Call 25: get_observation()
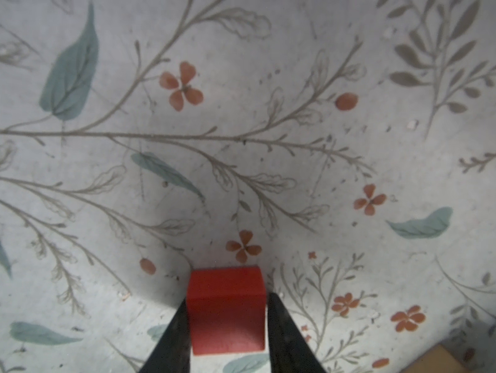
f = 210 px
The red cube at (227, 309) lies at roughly 80 millimeters from the camera.
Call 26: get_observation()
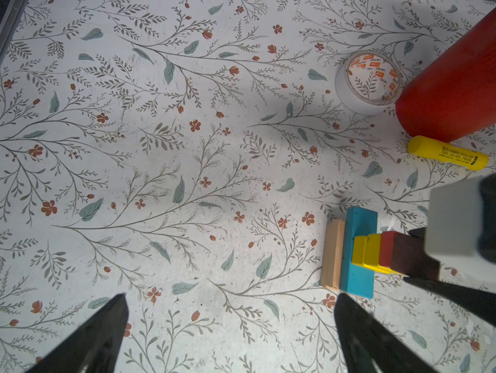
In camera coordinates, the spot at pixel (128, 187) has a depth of 261 millimeters.
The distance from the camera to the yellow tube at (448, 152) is 318 millimeters.
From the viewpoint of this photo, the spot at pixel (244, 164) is 293 millimeters away.
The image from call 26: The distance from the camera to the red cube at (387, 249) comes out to 197 millimeters.
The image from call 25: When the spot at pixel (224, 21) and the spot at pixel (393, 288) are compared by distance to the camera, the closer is the spot at pixel (224, 21).
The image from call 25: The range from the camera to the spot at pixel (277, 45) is 70 millimeters.
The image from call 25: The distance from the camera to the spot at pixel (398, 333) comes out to 115 millimeters.
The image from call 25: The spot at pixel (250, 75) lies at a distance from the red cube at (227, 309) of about 80 millimeters.
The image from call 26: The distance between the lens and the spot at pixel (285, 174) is 299 millimeters.
